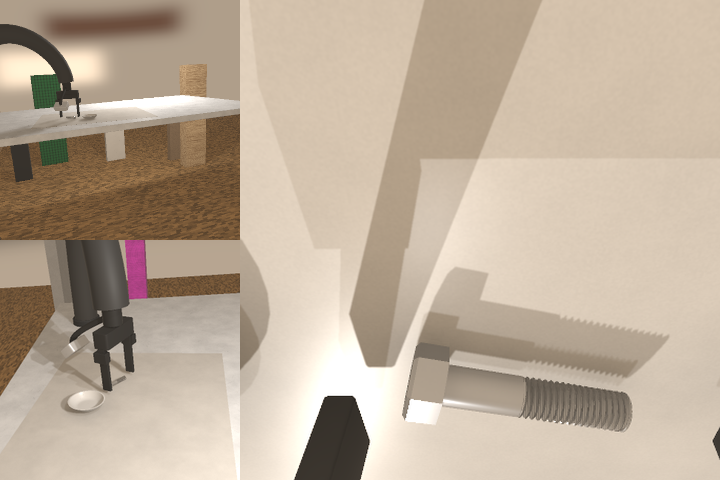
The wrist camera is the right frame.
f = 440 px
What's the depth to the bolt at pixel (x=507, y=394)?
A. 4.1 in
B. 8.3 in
A
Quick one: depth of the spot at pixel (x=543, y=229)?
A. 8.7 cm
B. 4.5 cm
A
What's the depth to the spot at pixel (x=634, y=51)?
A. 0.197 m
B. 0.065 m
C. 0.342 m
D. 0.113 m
B
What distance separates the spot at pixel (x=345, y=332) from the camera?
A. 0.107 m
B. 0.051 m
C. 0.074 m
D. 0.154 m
A
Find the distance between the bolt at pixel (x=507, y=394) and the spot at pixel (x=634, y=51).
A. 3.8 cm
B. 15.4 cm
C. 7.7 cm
C
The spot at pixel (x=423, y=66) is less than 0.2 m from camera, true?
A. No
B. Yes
B
